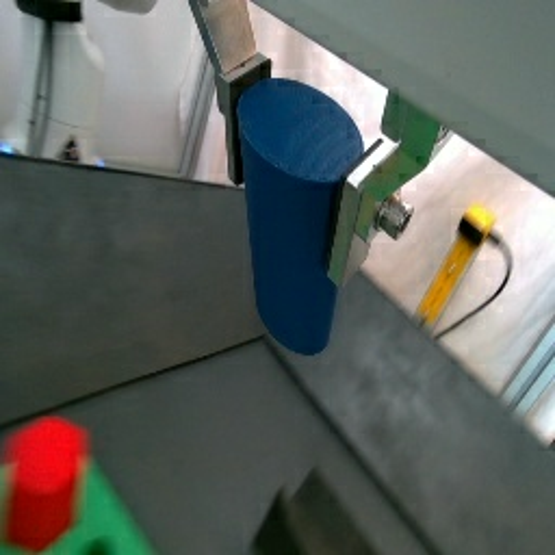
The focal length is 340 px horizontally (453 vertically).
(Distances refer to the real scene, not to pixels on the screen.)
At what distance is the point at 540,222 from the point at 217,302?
0.549m

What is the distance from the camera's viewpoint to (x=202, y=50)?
98.2cm

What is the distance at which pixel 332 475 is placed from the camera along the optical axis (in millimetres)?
492

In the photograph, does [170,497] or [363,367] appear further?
[363,367]

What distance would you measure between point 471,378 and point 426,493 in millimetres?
163

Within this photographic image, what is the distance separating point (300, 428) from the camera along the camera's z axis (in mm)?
528

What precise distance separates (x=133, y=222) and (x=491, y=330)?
2.041 ft

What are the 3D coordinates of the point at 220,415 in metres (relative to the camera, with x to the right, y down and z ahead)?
(-0.071, 0.142, 0.476)

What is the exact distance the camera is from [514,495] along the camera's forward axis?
0.480 metres

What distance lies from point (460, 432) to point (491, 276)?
229 mm

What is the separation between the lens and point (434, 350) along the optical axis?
58.0 centimetres

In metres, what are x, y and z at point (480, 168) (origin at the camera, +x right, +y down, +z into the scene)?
(0.375, -0.150, 0.602)

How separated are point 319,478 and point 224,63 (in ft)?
1.314

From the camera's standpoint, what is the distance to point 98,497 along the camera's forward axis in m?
0.287

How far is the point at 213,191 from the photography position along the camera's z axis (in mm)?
570

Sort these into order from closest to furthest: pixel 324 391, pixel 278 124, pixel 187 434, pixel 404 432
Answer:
pixel 278 124 → pixel 187 434 → pixel 404 432 → pixel 324 391

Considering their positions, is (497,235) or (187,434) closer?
(187,434)

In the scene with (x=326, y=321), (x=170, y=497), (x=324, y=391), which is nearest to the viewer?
(x=326, y=321)

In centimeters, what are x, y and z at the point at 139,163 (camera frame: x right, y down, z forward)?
(-39.2, -26.1, 101.1)

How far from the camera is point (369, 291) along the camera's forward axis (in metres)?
0.640

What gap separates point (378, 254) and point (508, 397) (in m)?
0.299

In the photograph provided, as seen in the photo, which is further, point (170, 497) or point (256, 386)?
point (256, 386)

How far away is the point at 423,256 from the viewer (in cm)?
67.4
